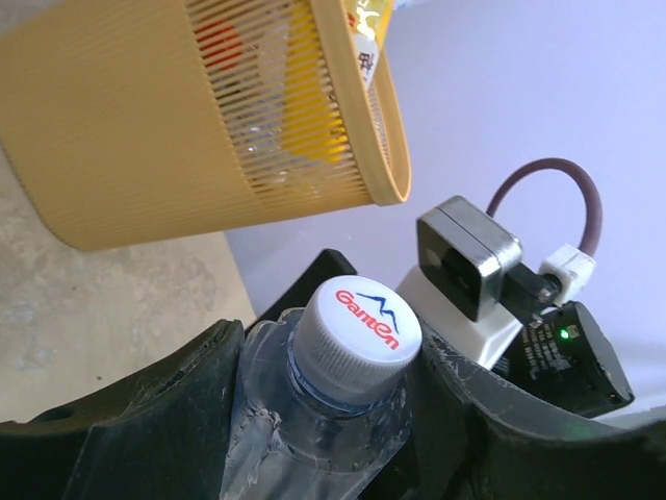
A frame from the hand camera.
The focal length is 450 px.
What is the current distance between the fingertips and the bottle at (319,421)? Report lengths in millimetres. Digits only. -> 32
